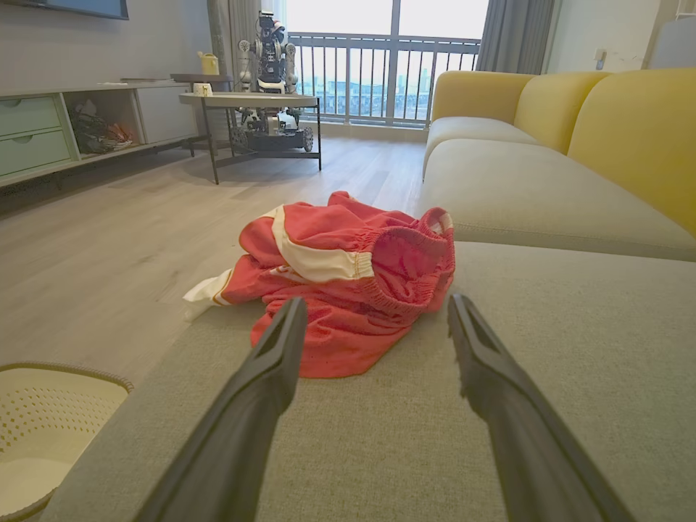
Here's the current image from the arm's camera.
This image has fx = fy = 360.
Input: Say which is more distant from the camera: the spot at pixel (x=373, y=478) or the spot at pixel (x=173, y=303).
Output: The spot at pixel (x=173, y=303) is more distant.
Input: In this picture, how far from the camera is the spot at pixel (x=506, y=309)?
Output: 34.8 cm.
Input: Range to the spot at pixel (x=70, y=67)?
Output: It's roughly 219.5 cm from the lens.
